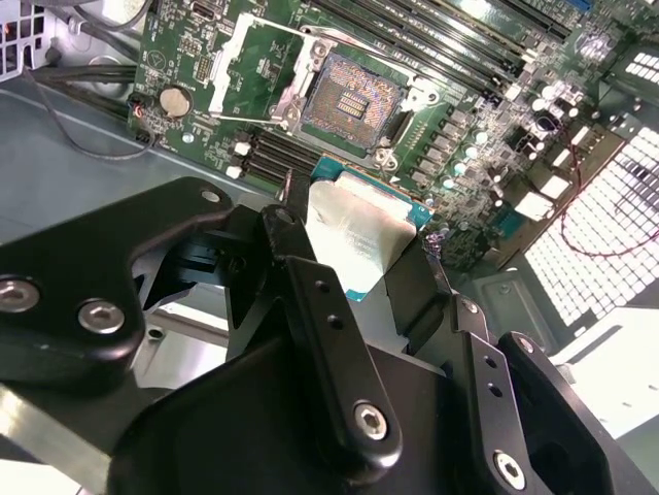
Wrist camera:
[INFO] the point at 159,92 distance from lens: 283 mm.
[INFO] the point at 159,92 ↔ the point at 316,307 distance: 262 mm.
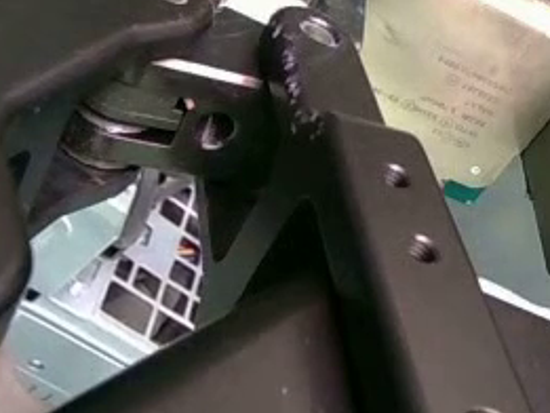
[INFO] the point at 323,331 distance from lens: 76 mm.
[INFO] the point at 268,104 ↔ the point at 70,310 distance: 214 mm.
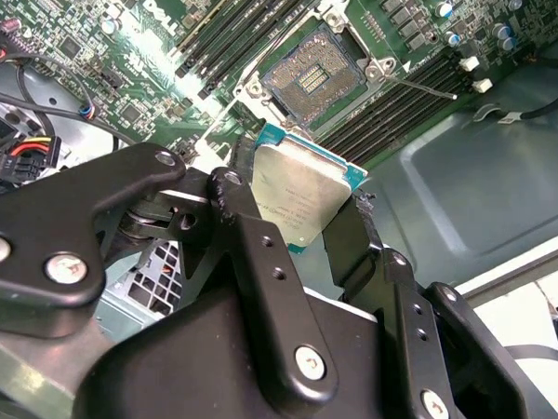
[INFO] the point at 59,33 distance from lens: 247 mm.
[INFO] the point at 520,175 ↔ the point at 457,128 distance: 76 mm.
